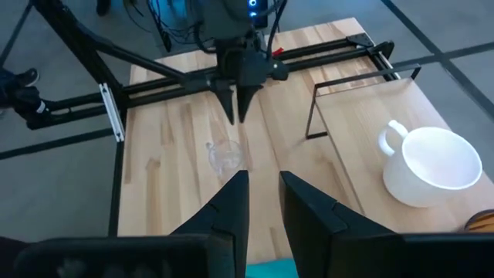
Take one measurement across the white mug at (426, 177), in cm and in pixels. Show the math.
Physical size ≈ 10.8 cm
Opposite edges: (422, 207), (434, 127)
Size in the image = √((434 − 422)² + (207 − 127)²) = 81 px
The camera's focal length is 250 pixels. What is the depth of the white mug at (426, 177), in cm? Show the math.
Distance = focal length × physical size ÷ size in the image = 250 × 10.8 ÷ 81 = 33.3 cm
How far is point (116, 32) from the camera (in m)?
2.309
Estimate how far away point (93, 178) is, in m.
1.635
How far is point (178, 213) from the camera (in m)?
0.544
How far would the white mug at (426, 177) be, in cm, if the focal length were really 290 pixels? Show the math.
Distance = focal length × physical size ÷ size in the image = 290 × 10.8 ÷ 81 = 38.7 cm
